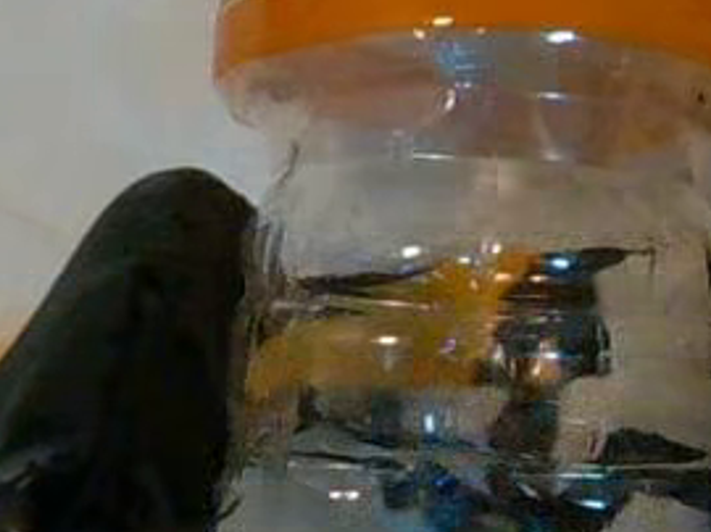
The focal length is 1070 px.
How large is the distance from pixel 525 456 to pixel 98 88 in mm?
85

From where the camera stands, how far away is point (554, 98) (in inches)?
3.13

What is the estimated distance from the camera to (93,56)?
14.0 centimetres

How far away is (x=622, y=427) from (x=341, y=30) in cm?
3.6

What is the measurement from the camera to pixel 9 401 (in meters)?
0.071

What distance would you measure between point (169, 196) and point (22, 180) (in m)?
0.059

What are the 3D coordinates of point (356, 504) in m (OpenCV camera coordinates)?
(0.000, 0.018, 0.083)

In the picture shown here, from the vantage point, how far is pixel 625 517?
0.080 meters

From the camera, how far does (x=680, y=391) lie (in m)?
0.081

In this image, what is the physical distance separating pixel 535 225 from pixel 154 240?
1.17 inches

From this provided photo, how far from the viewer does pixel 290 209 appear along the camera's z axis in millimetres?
88

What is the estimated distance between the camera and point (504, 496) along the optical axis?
8.0 cm

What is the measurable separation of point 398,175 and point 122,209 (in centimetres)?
2.3

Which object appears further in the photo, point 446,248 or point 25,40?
point 25,40

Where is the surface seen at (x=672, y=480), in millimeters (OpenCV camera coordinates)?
(24, 16, 80)

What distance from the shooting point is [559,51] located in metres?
0.077

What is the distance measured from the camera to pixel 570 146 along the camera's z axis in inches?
3.22

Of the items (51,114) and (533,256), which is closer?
(533,256)

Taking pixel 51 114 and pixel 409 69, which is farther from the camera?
pixel 51 114

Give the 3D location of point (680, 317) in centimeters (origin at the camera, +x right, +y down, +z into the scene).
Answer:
(2.5, 0.4, 8.2)
